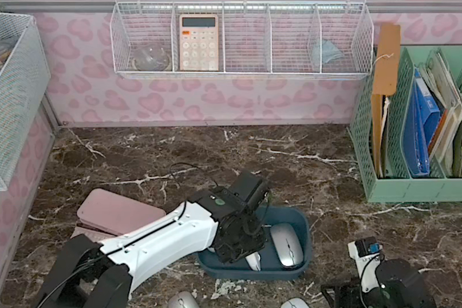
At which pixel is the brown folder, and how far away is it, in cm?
(386, 83), 83.5 cm
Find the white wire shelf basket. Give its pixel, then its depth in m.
(186, 31), 0.960 m
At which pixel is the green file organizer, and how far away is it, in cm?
(432, 123), 96.3 cm
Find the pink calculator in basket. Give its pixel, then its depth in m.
(199, 43), 0.961 m
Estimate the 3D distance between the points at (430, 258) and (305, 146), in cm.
41.4
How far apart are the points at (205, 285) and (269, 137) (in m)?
0.461
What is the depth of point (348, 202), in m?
1.058
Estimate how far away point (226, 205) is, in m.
0.667
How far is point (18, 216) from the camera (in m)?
1.093
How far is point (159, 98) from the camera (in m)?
1.208
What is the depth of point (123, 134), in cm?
121.6
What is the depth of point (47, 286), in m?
0.495
